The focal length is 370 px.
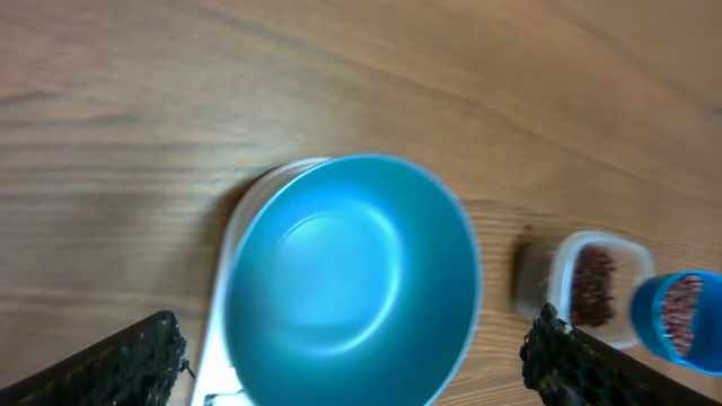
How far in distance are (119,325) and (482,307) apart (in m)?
0.330

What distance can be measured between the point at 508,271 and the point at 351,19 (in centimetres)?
30.8

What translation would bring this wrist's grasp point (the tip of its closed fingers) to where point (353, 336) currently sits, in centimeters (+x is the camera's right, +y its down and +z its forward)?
(-0.5, 6.7, 18.3)

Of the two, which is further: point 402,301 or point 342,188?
point 402,301

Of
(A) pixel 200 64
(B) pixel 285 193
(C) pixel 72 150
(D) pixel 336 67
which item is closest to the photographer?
(B) pixel 285 193

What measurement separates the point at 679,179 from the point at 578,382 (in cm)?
70.9

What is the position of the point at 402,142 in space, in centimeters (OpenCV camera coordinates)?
(3.8, -5.7, 34.5)

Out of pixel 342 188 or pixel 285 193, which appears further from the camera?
pixel 342 188

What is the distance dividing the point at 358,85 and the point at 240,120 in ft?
0.355

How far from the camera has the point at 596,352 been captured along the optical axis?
0.074m

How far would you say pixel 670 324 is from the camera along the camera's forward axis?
1.068 ft

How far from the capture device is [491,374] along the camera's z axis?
1.312 ft

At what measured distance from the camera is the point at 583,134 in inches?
18.74

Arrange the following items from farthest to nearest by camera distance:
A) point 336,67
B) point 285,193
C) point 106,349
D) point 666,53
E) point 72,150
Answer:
point 666,53 > point 336,67 > point 72,150 > point 285,193 > point 106,349

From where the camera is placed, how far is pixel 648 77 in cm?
55.1

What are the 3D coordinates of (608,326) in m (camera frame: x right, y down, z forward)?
(0.284, 0.141, 0.418)

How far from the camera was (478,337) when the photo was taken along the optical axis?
391 millimetres

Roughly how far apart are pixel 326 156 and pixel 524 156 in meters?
0.246

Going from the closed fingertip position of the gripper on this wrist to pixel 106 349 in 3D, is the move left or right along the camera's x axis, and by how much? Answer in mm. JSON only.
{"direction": "left", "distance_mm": 49}

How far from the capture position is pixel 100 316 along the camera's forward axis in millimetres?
238

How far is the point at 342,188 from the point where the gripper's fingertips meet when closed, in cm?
16.8

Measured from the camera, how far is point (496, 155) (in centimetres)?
40.3

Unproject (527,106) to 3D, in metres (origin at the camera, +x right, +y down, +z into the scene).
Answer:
(0.193, -0.114, 0.426)

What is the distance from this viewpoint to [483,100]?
394 mm

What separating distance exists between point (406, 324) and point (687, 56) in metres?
0.693

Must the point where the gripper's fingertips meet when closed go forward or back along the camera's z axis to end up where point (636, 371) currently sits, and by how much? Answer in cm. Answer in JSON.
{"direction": "back", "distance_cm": 3.0}
